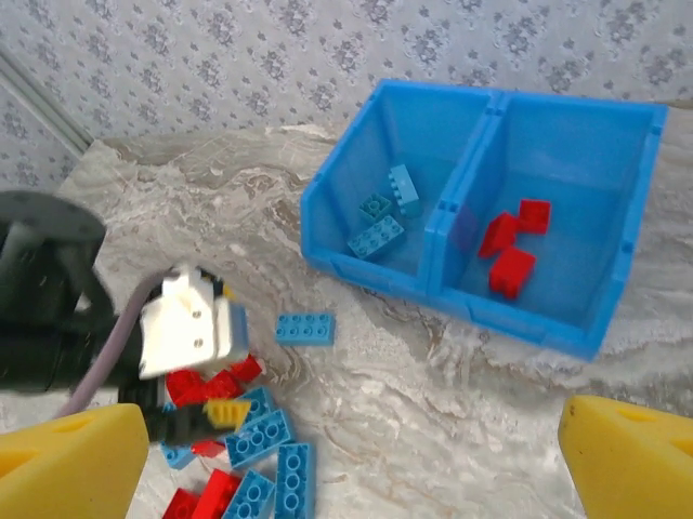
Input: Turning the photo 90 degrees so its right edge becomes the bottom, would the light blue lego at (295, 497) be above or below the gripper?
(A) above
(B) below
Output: A
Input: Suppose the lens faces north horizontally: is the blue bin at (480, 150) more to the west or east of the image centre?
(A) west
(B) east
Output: B
